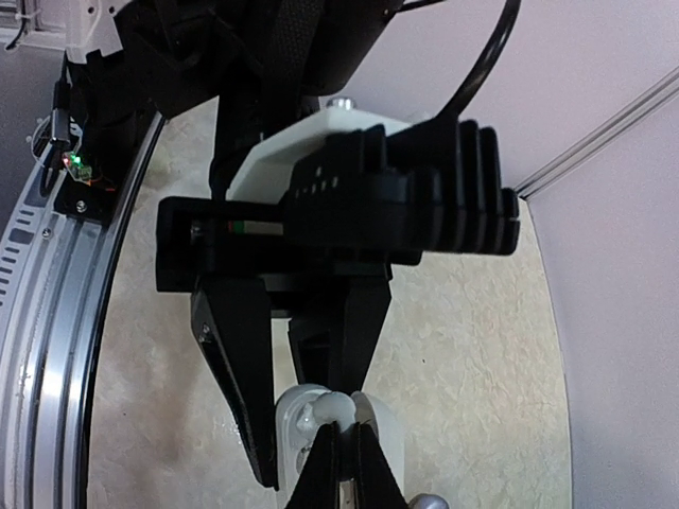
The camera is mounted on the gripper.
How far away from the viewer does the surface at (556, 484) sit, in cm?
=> About 44.2 cm
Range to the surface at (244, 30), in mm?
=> About 139 mm
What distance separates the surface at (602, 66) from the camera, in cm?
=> About 44.2 cm
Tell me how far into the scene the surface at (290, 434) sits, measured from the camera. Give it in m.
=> About 0.104 m
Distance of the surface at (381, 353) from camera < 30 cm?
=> No
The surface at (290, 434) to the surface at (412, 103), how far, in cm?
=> About 57.5 cm
